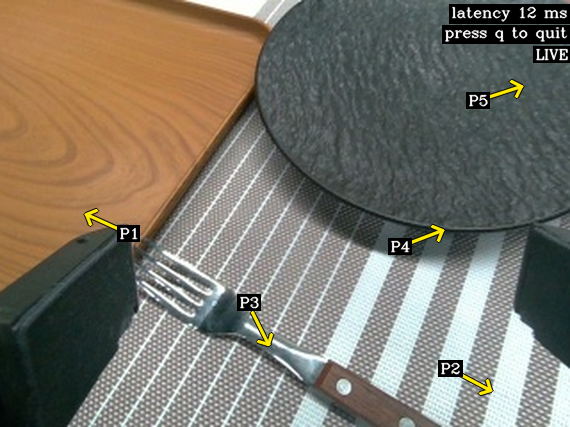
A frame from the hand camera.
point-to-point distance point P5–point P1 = 0.26 m
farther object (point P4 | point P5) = point P5
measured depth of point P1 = 0.21 m
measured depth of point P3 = 0.17 m
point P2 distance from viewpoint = 0.16 m
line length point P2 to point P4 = 0.07 m
